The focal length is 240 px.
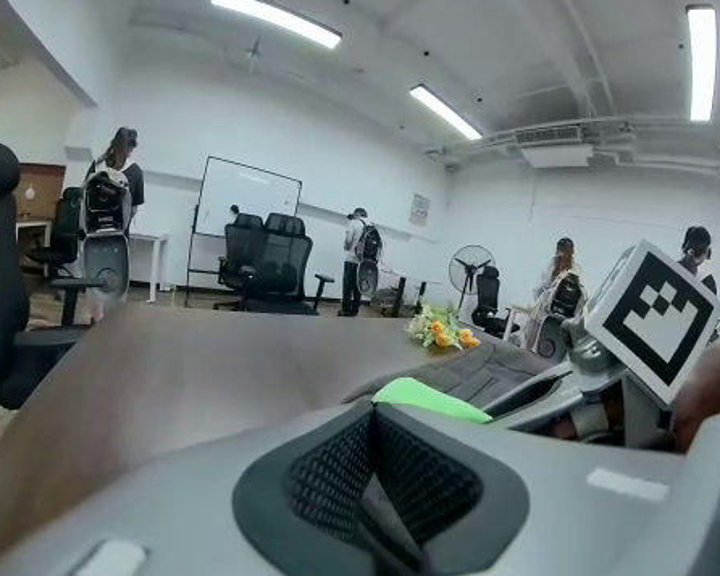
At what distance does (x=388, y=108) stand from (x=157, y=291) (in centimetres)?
401.5

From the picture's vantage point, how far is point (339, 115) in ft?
10.278

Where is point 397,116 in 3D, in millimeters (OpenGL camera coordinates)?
(571, 2644, -3280)

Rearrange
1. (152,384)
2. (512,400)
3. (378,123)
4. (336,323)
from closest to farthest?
(512,400) < (152,384) < (336,323) < (378,123)

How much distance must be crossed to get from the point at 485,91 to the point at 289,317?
3540 mm

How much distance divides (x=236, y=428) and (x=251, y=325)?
338mm

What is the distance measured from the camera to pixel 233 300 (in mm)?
2820

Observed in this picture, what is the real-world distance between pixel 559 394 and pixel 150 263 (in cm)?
357.5

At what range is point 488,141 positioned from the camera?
10.016 ft

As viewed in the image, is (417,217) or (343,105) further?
(417,217)

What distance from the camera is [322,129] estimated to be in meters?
3.084

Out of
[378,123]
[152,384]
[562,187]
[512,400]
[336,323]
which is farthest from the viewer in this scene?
[378,123]

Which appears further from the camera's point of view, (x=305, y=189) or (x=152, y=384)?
(x=305, y=189)

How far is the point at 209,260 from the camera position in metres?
2.749

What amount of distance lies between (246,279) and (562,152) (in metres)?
3.723

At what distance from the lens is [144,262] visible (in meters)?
2.412

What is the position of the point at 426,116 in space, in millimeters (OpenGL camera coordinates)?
(1000, 2598, -3171)

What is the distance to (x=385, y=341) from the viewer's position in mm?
637

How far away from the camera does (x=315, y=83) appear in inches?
106.19

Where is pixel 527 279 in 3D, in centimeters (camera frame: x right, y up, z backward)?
(245.6, 11.9, -316.1)

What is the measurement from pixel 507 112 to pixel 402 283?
2926mm

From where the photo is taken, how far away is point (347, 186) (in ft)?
11.427

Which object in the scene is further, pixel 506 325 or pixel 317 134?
pixel 317 134
